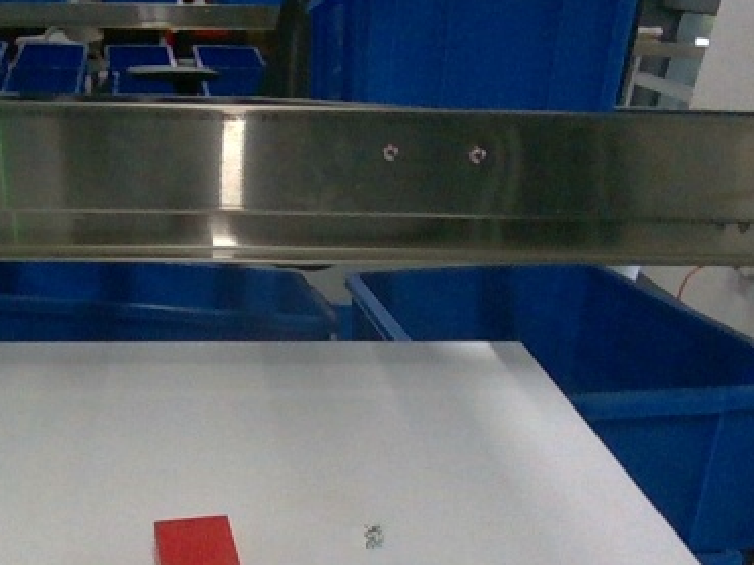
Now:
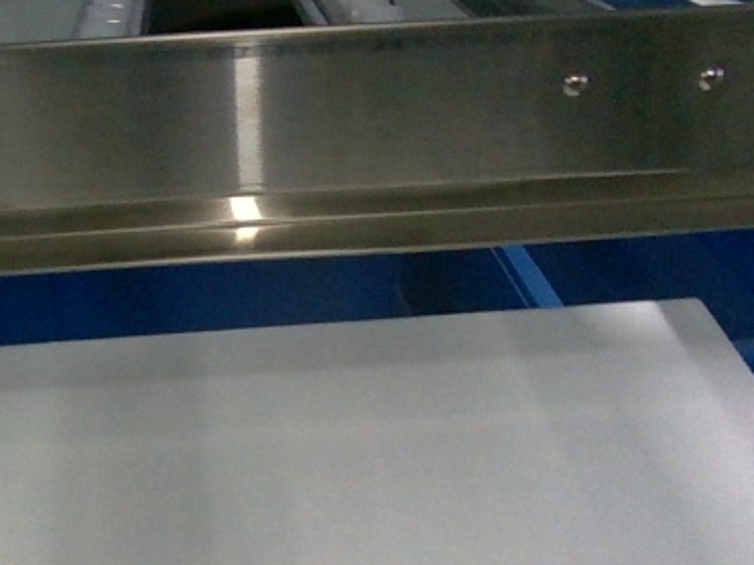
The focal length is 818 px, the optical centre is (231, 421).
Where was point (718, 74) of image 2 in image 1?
[482, 150]
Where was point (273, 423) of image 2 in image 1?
[193, 388]
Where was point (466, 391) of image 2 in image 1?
[339, 379]
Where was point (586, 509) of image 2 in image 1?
[415, 440]
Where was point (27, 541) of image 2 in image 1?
[1, 436]
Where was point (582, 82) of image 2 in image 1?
[394, 147]
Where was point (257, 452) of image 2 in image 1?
[178, 401]
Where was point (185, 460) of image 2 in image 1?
[125, 402]
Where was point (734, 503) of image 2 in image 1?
[524, 441]
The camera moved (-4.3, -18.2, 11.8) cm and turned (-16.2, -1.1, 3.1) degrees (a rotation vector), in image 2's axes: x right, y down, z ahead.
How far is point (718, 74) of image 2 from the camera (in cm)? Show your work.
Match in image 1: (482, 150)
Lens distortion: small
Corrected for the turn = (482, 150) rotated by (16.2, 1.1, -3.1) degrees = (516, -162)
Disparity in y = -162 - 74 = -236 px
Pixels from centre = -162 - 421 = -583 px
Depth = (focal length * move down - pixels from centre * move ahead) / disparity = (818 * (-18.2) - (-583) * 11.8) / (-236) = (-14887.6 - (-6879.4)) / (-236) = -8008.2 / (-236) = 33.9 cm
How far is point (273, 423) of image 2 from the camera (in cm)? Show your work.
Match in image 1: (193, 388)
Lens distortion: small
Corrected for the turn = (193, 388) rotated by (16.2, 1.1, -3.1) degrees = (199, 149)
Disparity in y = 149 - 423 = -274 px
Pixels from centre = 149 - 421 = -272 px
Depth = (focal length * move down - pixels from centre * move ahead) / disparity = (818 * (-18.2) - (-272) * 11.8) / (-274) = (-14887.6 - (-3209.6)) / (-274) = -11678 / (-274) = 42.6 cm
